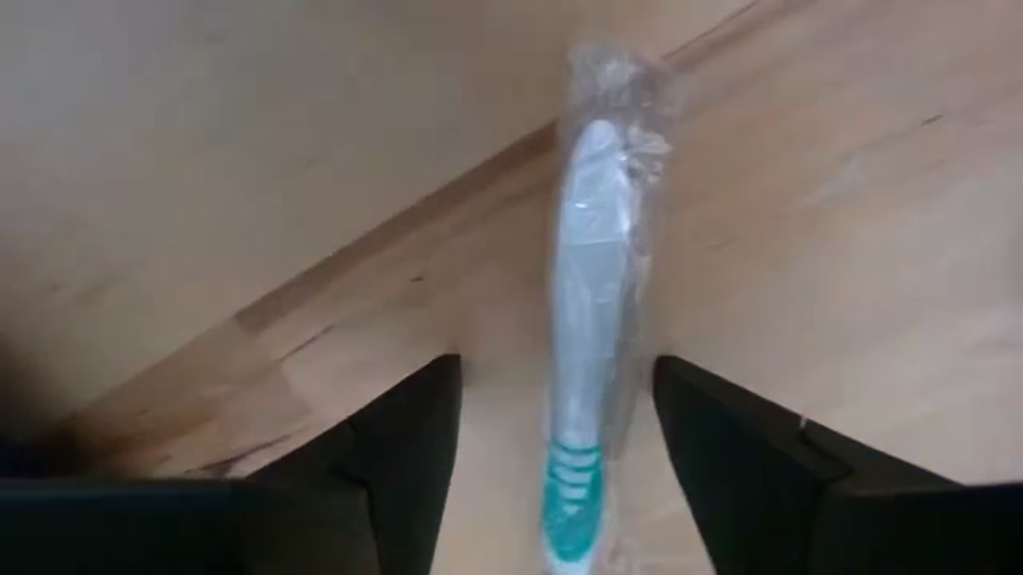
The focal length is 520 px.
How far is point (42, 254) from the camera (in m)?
0.10
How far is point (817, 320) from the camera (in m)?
0.10
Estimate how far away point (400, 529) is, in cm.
6.9
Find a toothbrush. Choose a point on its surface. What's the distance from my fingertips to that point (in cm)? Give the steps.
Where the fingertips would meet: at (564, 383), depth ≈ 11.0 cm
Toothbrush: at (598, 192), depth ≈ 9.2 cm
Forward = object depth - fingertip depth = 9.2 - 11.0 = -1.8 cm
Right of the fingertips ≈ 0.5 cm
Down from the fingertips ≈ -3.7 cm
Distance = √(forward² + right² + down²) = √((-1.8)² + 0.5² + (-3.7)²) = 4.1 cm
